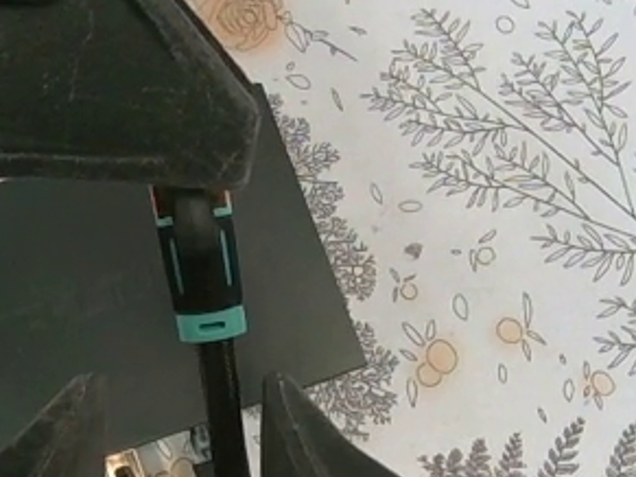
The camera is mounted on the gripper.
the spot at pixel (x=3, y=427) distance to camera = 26.6cm
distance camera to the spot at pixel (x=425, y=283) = 30.2cm
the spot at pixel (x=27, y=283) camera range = 27.5cm
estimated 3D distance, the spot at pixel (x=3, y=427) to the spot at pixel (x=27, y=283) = 4.8cm
